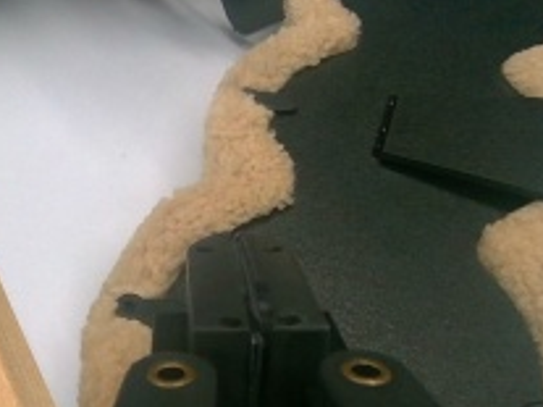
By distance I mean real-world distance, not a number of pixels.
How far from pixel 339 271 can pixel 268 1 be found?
151 millimetres

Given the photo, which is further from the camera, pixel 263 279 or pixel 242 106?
pixel 242 106

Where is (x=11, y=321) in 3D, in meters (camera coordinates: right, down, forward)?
(-0.081, 0.037, 0.167)

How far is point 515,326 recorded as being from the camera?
14.4 centimetres

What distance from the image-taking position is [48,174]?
0.684 ft

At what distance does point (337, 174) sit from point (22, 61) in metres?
0.164

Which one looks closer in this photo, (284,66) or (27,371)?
(27,371)

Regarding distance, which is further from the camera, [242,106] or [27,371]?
[242,106]

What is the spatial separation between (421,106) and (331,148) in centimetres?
4.1

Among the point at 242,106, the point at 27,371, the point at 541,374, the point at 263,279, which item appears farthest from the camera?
the point at 242,106

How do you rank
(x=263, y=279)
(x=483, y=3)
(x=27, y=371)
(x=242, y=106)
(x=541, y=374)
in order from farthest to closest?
(x=483, y=3)
(x=242, y=106)
(x=27, y=371)
(x=541, y=374)
(x=263, y=279)

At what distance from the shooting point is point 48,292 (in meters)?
0.173

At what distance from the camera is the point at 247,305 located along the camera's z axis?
83 mm

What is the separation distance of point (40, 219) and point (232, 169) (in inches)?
2.85

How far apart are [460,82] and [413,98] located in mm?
20

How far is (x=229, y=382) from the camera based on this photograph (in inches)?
3.02

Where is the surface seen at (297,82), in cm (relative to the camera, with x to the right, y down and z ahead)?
(0.9, -4.4, 21.7)

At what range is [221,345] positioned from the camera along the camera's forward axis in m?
0.076

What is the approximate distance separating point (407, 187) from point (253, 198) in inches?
1.89

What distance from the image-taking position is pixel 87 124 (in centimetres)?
22.9

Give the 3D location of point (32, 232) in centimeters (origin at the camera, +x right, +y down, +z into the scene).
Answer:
(-8.3, 1.0, 18.9)

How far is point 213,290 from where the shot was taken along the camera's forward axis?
86 millimetres

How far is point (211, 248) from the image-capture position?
10.2 centimetres
